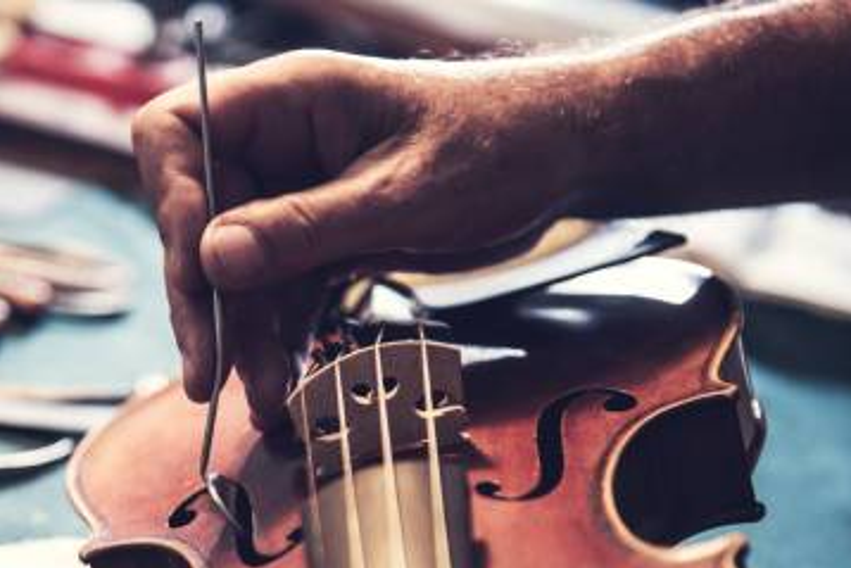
Q: What distance separates the violin located at (417, 500) from the camera? Give it in cm.
A: 62 cm
